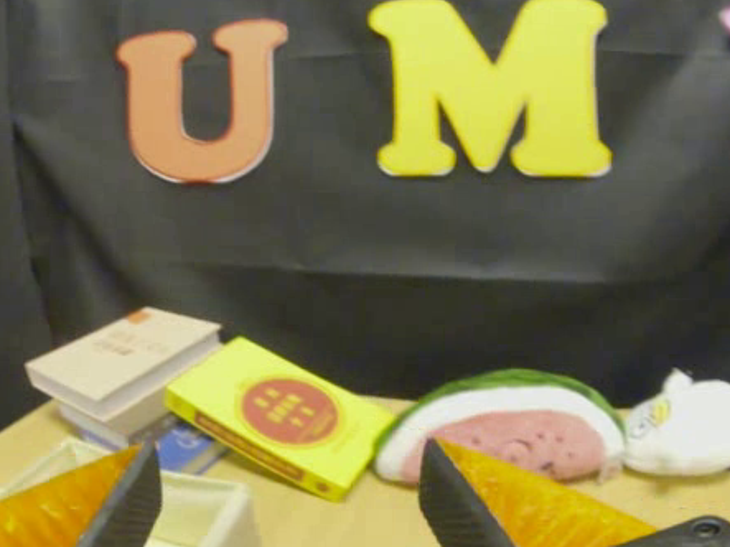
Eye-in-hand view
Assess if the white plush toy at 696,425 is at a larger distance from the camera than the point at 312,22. No
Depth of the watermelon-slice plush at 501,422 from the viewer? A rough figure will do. Somewhere near 56cm.
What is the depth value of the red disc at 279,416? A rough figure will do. Around 62cm.
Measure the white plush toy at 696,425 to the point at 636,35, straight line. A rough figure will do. It's about 64cm.
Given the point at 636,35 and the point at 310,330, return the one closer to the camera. The point at 636,35.
